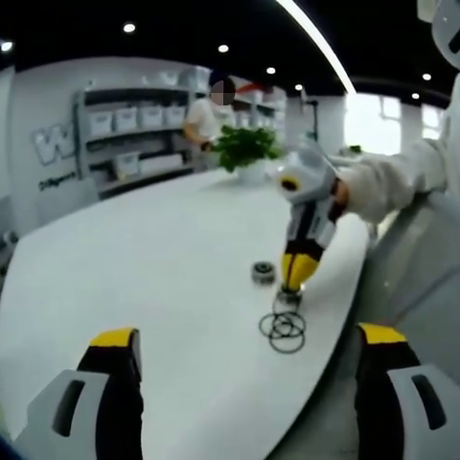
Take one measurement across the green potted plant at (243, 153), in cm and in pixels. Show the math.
Actual span: about 31.5 cm
Edges: (216, 153), (281, 155)
Span in pixels = sqrt((281 - 216)^2 + (155 - 153)^2) = 65 px
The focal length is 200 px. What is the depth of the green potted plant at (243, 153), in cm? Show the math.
Distance from the camera = focal length * actual span / span in pixels = 200 * 31.5 / 65 = 96.9 cm
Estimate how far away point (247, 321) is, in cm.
25.5
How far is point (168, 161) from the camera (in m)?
2.542
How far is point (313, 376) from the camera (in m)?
0.173
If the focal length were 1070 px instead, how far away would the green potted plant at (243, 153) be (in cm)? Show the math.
Distance from the camera = focal length * actual span / span in pixels = 1070 * 31.5 / 65 = 518.5 cm
